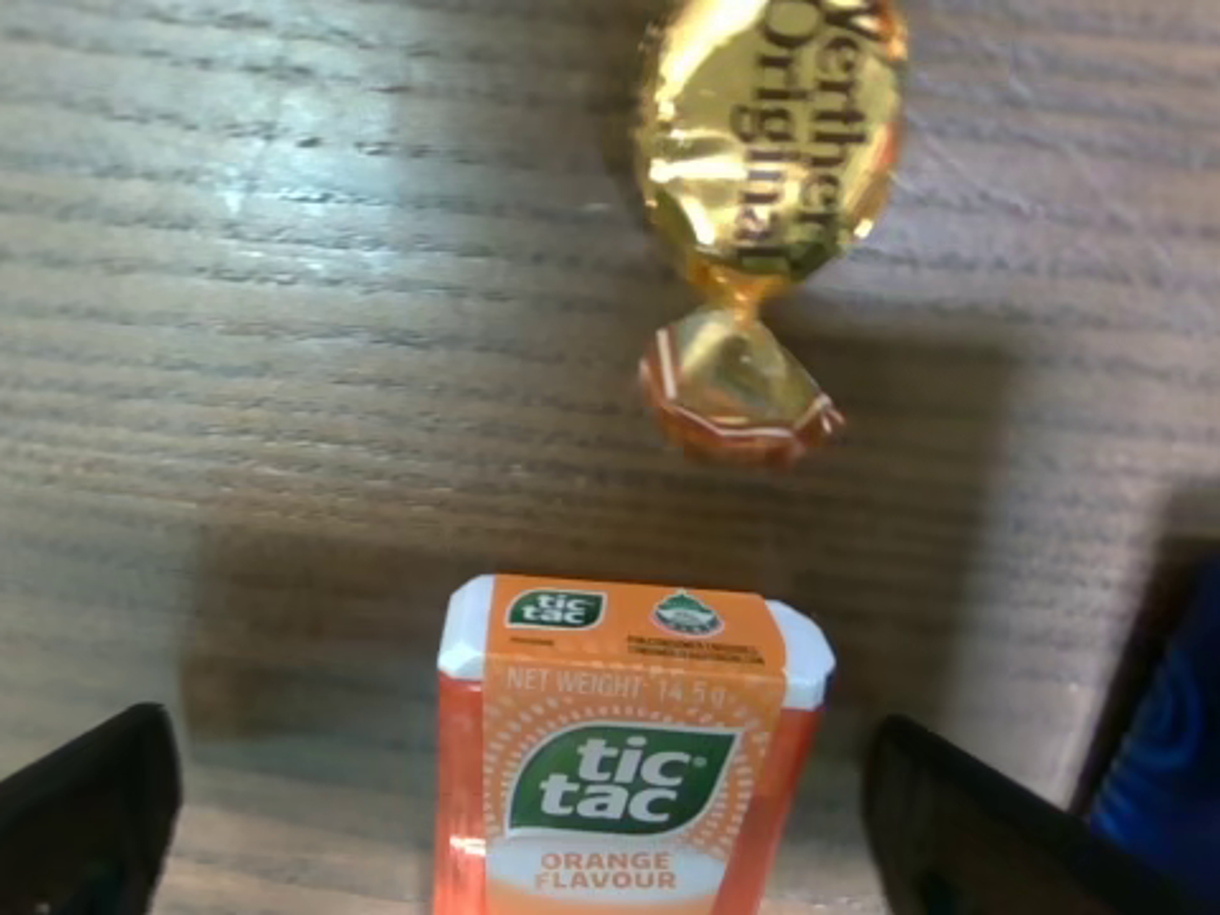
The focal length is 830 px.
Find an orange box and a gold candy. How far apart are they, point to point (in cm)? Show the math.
Orange box: at (629, 725), depth ≈ 8.2 cm
Gold candy: at (756, 138), depth ≈ 6.8 cm
Difference across the image ≈ 5.3 cm
Depth difference = 8.2 − 6.8 = 1.4 cm
Straight-line distance = √(difference across the image² + depth difference²) = √(5.3² + 1.4²) = 5.5 cm
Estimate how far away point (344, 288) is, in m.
0.08
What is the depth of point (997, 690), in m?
0.09
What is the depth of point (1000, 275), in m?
0.08
